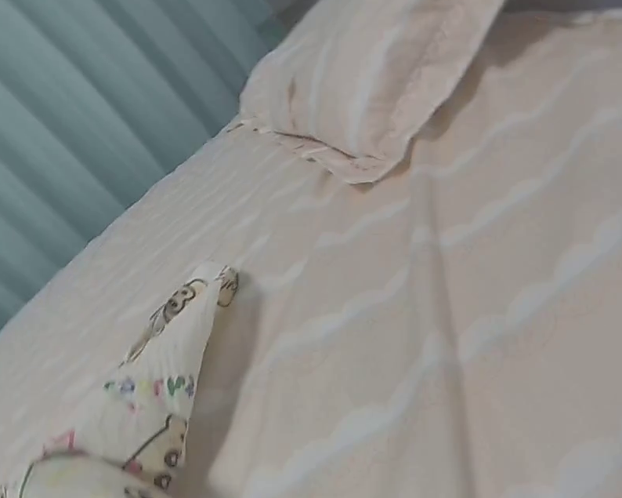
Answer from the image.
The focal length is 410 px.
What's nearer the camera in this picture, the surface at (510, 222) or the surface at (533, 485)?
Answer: The surface at (533, 485)
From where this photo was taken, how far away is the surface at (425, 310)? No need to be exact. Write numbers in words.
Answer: Eight inches
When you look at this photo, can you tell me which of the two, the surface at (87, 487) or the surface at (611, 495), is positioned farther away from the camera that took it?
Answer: The surface at (87, 487)
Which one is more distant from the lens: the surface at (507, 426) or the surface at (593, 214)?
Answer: The surface at (593, 214)
